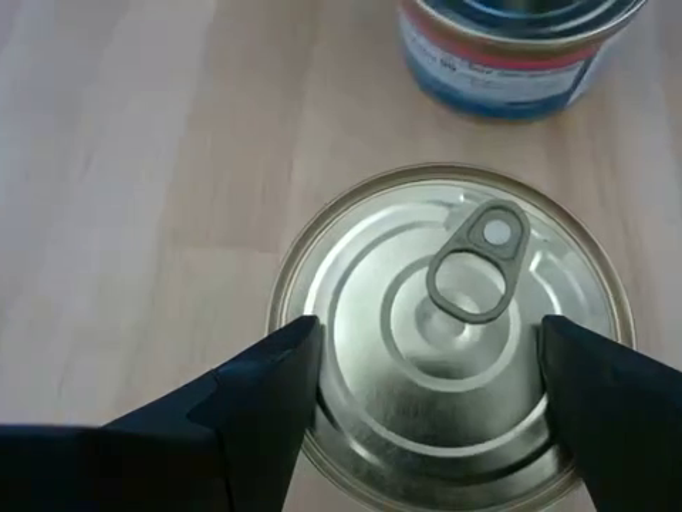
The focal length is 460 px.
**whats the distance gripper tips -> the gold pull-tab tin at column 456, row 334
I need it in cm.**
0.9

